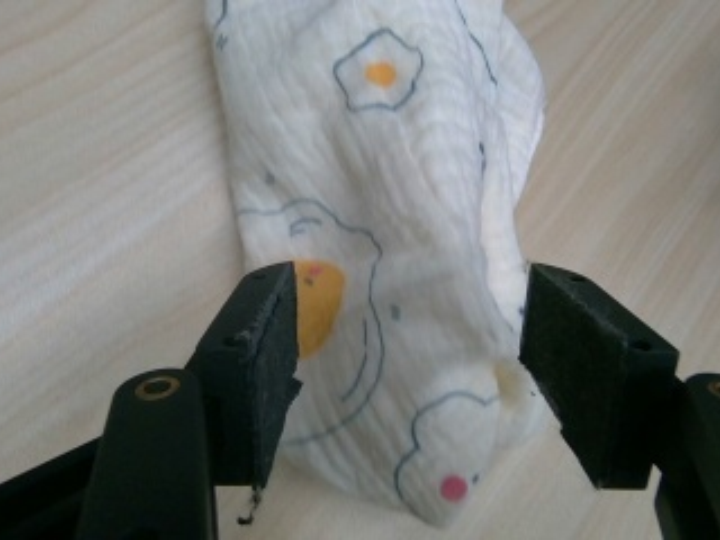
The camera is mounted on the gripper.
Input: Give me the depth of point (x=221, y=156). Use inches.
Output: about 6.9 in
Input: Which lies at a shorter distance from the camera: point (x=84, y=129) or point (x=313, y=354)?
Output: point (x=313, y=354)
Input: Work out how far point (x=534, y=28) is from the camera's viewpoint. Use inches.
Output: about 9.3 in
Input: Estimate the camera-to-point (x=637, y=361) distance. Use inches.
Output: about 2.7 in
